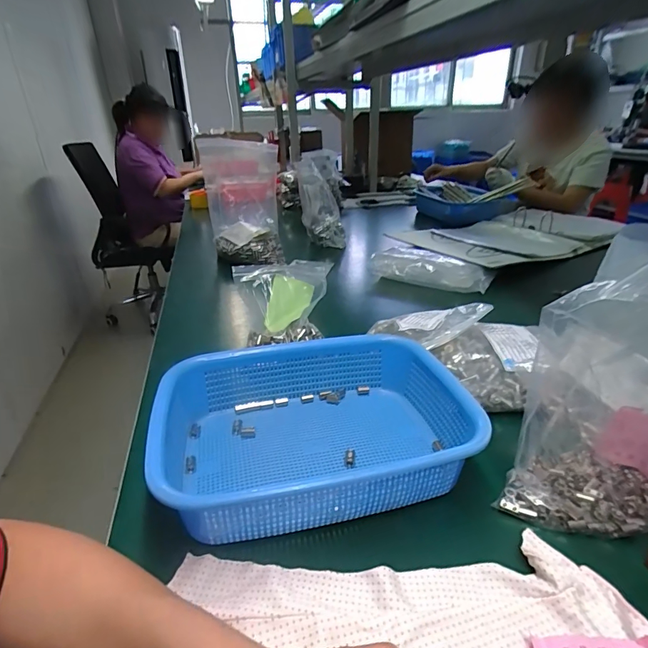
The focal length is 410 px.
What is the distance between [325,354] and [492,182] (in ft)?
4.10

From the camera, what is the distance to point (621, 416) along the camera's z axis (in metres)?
0.36

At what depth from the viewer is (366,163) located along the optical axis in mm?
1848

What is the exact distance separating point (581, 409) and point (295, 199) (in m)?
1.36

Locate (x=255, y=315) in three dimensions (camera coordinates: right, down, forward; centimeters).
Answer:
(-11.1, -1.4, 66.2)

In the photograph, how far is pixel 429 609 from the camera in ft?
0.93

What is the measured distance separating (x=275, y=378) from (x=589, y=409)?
1.119ft

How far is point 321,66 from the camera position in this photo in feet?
3.89

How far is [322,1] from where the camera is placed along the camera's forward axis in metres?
2.21

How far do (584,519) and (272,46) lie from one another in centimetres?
178.6

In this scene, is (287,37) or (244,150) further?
(244,150)

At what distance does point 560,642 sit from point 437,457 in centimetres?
13.0

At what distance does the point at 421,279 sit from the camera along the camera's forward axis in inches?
33.31

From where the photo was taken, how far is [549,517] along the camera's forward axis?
1.133 ft

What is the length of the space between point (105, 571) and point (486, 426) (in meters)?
0.29

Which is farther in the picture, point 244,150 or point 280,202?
point 244,150

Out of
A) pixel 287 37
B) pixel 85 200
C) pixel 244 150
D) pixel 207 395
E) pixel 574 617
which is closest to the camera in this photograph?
pixel 574 617

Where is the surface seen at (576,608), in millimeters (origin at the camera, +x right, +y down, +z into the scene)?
(170, 191, 276)

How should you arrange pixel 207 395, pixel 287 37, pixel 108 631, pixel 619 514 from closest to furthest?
pixel 108 631
pixel 619 514
pixel 207 395
pixel 287 37

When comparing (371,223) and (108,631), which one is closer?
(108,631)

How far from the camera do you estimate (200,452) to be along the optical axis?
0.43 meters

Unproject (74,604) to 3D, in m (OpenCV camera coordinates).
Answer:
(-0.146, 0.164, 0.240)

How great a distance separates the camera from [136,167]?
212.9cm
